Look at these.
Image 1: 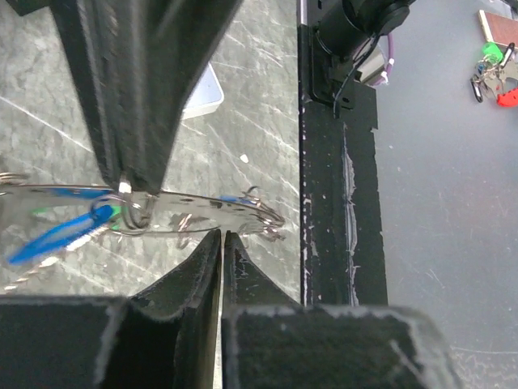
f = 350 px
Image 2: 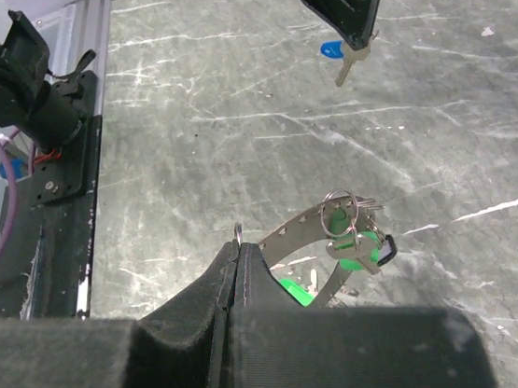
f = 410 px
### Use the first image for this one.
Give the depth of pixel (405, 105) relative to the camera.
about 54.3 centimeters

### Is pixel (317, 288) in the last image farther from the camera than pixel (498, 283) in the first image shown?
no

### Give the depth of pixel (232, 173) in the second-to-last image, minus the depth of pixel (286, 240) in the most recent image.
21.7 centimeters

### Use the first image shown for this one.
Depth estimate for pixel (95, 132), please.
about 7.9 centimeters

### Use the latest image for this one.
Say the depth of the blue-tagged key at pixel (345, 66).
about 38.1 centimeters

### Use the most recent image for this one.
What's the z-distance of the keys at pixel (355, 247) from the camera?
about 18.1 centimeters

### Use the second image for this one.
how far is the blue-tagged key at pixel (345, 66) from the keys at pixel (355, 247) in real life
about 24.8 centimeters

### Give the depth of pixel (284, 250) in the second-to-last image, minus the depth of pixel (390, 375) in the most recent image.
35.9 centimeters

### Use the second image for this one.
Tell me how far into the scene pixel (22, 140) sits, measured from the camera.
about 52.7 centimeters

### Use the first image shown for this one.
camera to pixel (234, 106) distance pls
about 40.8 centimeters

